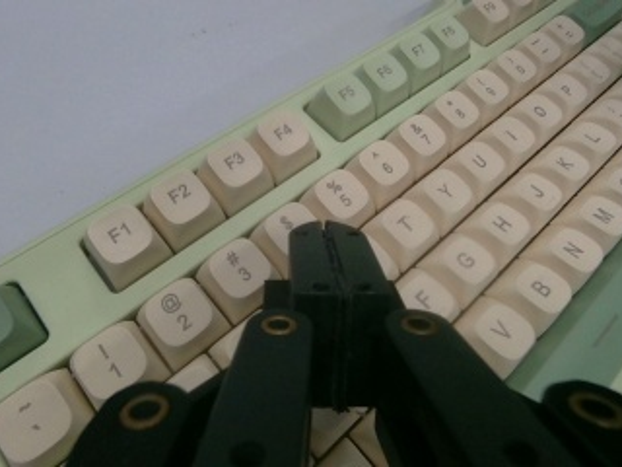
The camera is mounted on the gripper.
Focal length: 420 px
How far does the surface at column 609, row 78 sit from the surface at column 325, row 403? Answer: 0.188 m
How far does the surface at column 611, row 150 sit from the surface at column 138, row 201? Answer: 0.169 m
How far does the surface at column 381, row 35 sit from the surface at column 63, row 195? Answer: 0.173 m
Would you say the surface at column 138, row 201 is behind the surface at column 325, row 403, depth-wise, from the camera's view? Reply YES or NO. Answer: YES
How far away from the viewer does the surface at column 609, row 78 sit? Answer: 0.186 m
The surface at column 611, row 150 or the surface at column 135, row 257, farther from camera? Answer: the surface at column 611, row 150
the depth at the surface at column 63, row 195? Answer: 0.158 m
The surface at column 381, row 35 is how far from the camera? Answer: 0.222 m
